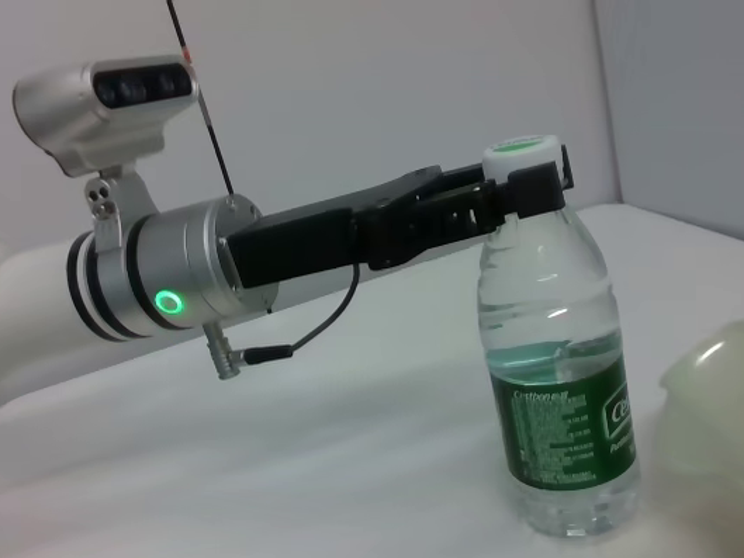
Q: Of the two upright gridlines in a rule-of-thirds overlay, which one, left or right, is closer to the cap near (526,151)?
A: Right.
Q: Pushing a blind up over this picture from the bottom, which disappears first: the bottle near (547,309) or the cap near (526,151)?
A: The bottle.
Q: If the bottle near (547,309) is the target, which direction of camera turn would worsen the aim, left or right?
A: Left.
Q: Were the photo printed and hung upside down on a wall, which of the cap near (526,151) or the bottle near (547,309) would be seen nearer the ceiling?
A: The bottle.
